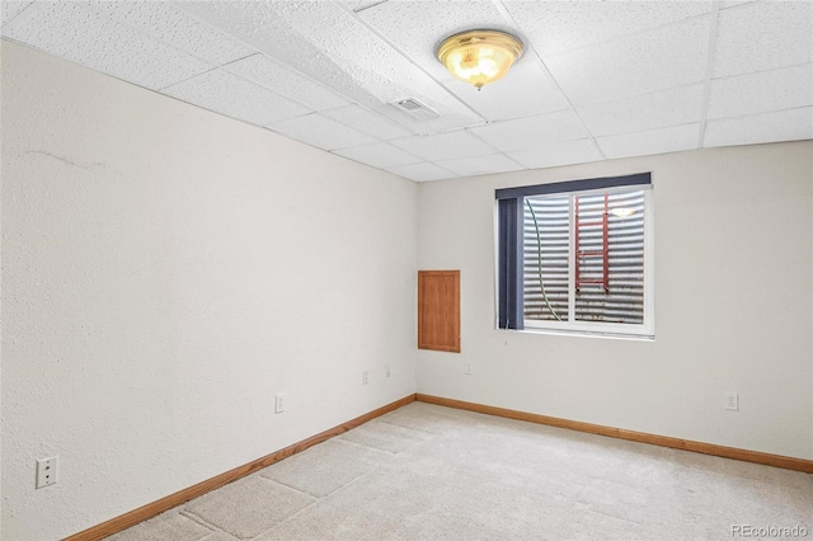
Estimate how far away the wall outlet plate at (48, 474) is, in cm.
219.1
